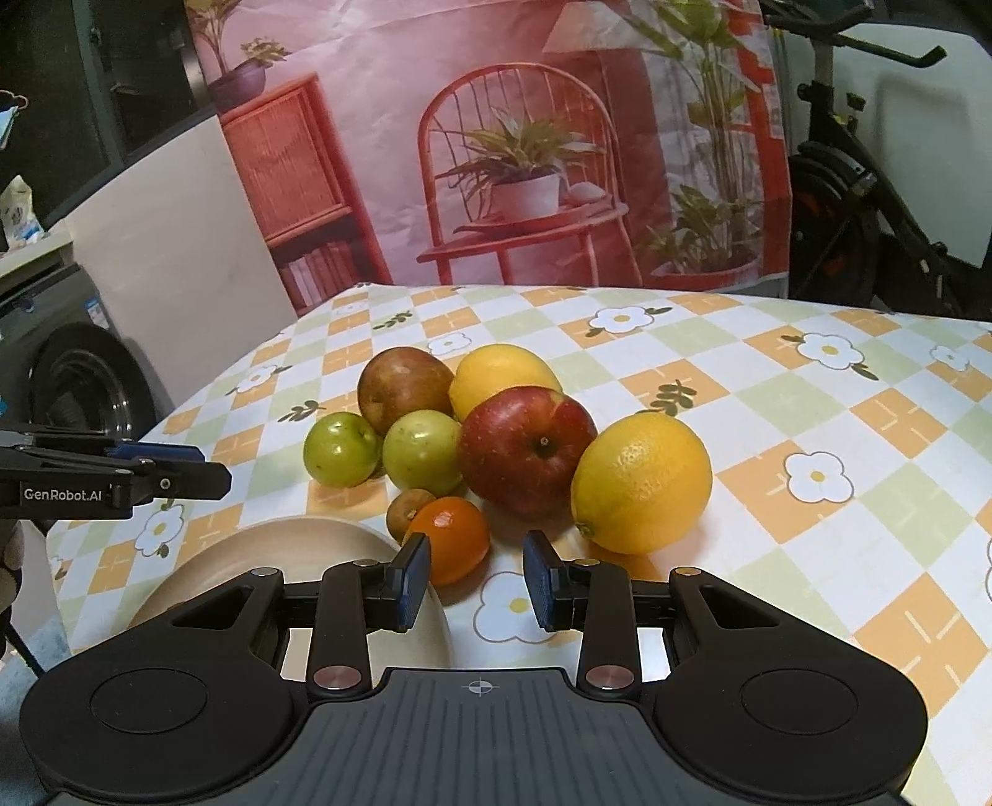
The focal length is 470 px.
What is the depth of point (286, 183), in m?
0.734
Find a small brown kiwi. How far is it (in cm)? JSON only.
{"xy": [408, 502], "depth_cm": 22.3}
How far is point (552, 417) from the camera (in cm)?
20.5
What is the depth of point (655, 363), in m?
0.310
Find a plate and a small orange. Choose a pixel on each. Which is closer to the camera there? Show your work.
Plate: at (301, 547), depth ≈ 22.6 cm
Small orange: at (456, 527), depth ≈ 19.4 cm
Comparison: 19.4 < 22.6
Answer: small orange
